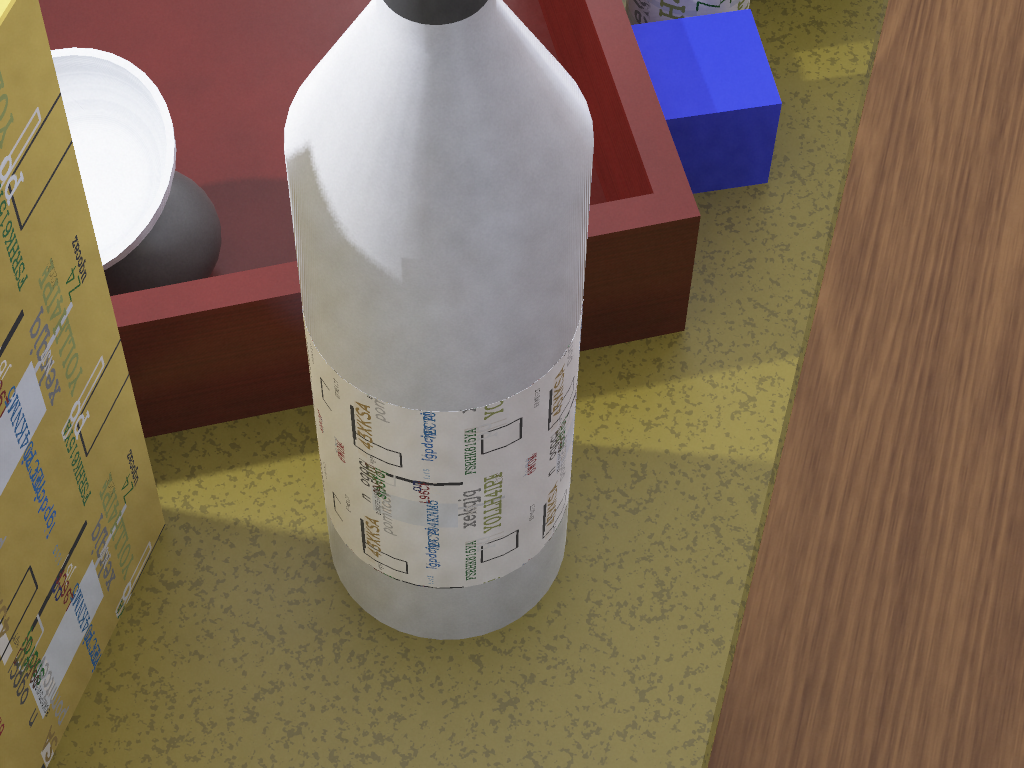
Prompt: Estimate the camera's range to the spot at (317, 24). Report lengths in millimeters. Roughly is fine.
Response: roughly 953 mm

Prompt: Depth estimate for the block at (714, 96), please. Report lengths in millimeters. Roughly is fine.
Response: roughly 872 mm

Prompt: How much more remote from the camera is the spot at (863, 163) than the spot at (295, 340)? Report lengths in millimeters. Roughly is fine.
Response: roughly 995 mm

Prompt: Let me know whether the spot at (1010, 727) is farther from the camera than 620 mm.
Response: yep

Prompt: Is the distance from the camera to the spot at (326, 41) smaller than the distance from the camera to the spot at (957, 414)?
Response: yep

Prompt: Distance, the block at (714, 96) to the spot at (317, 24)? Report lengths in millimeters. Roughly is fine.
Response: roughly 188 mm

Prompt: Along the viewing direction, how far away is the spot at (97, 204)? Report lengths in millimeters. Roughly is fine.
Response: roughly 829 mm

